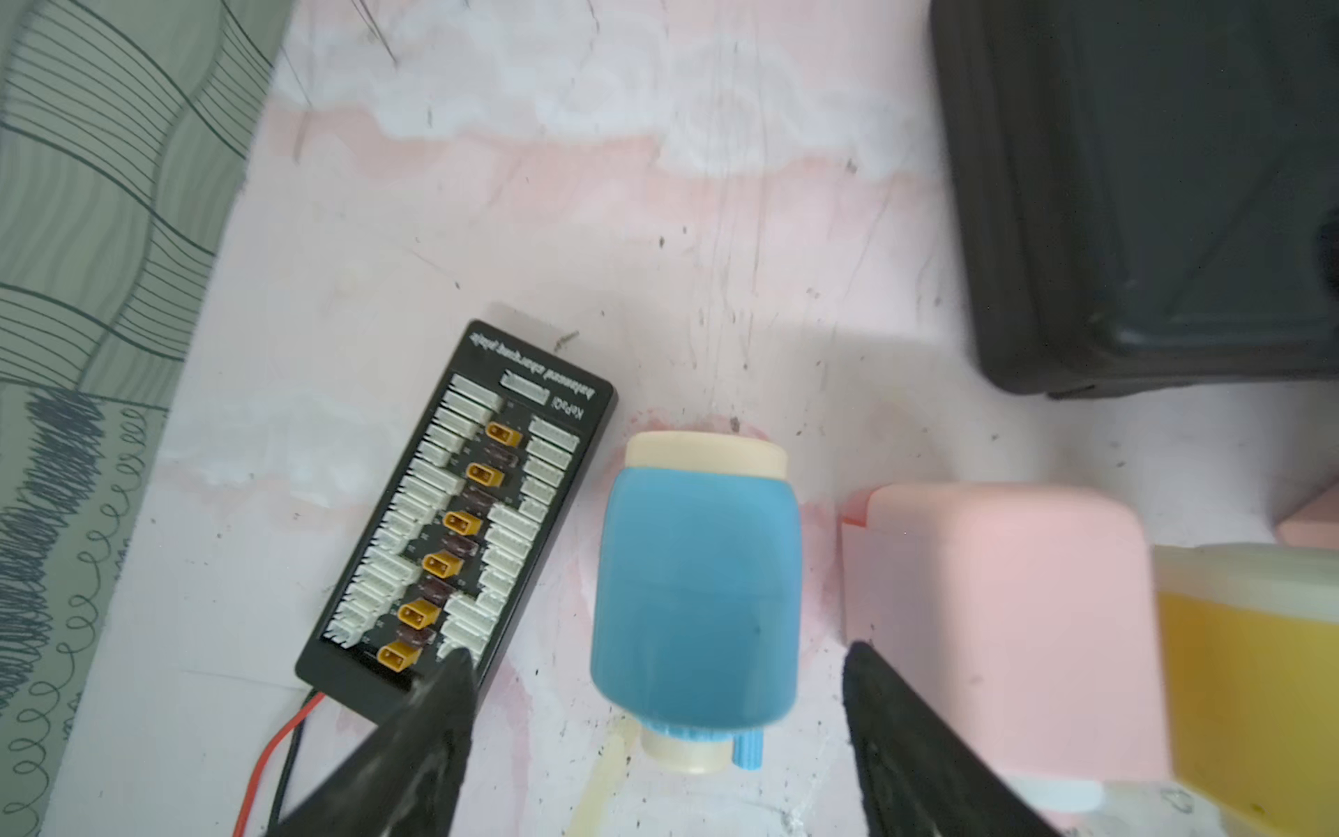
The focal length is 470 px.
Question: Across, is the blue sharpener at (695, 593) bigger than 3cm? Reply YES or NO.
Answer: YES

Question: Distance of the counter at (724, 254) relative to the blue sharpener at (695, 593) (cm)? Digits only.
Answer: 15.1

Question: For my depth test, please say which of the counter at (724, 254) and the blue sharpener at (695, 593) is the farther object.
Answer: counter

